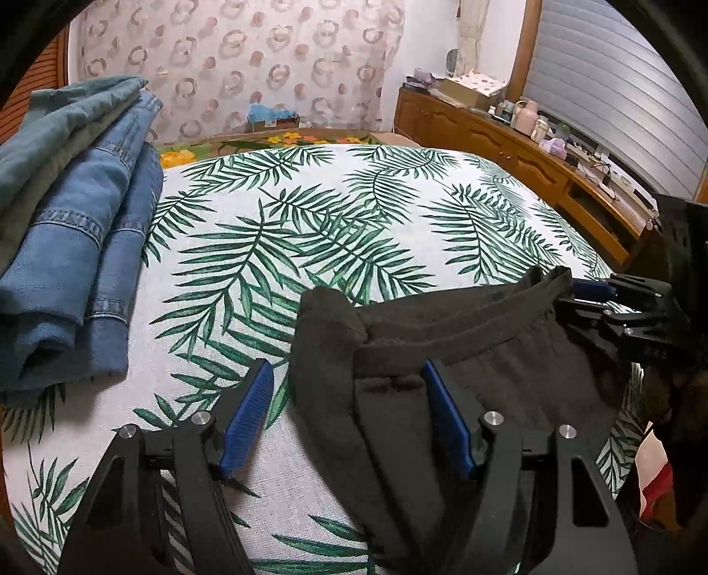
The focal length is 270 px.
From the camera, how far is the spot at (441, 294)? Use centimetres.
16.2
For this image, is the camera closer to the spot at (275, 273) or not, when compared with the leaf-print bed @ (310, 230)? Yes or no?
yes
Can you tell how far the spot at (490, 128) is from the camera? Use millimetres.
1174
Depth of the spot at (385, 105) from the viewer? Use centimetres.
174.1
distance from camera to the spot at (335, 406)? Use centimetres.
10.2
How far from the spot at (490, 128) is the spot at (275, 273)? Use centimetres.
161.6
